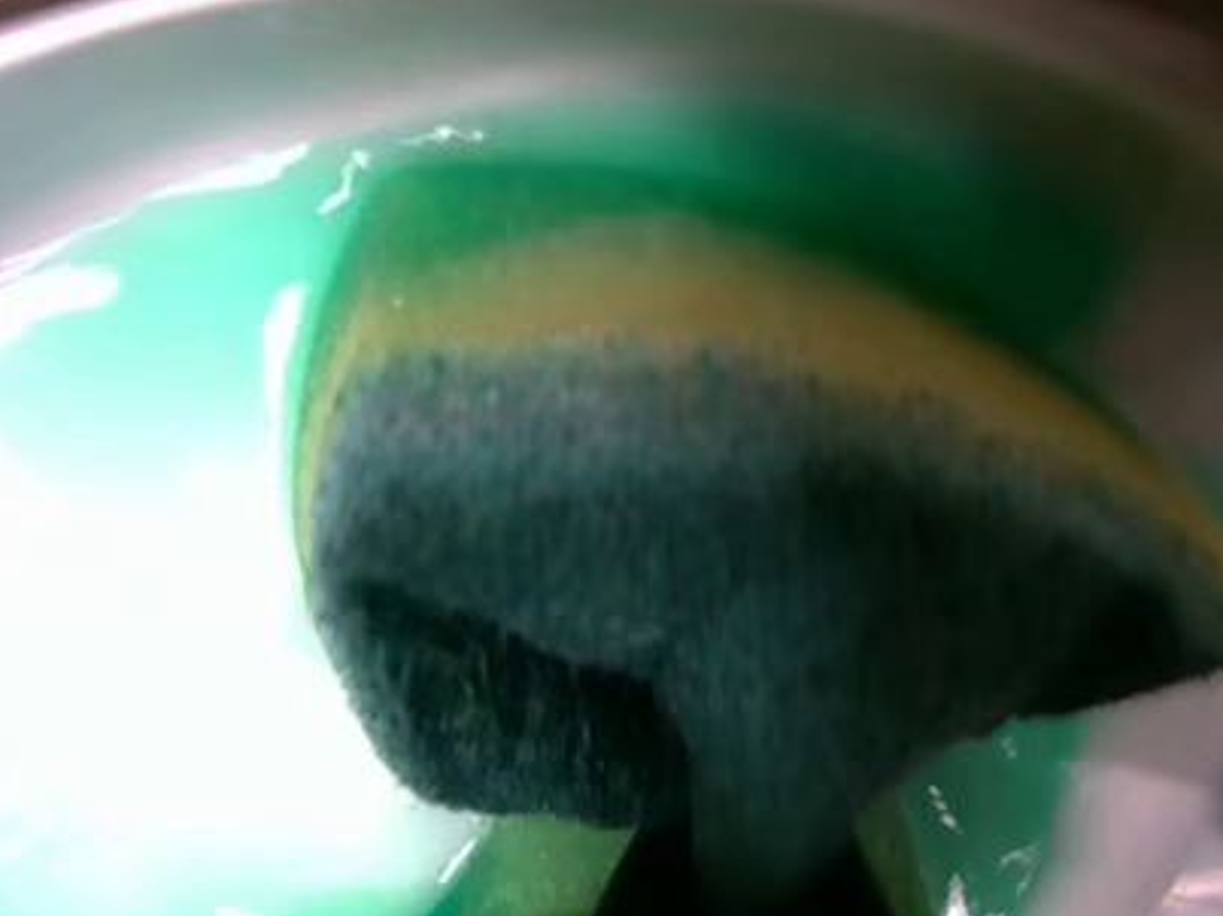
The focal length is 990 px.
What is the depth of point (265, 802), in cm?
10.8
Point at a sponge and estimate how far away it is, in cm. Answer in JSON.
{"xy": [732, 541], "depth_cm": 9.1}
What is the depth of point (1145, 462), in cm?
10.8
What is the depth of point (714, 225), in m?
0.085
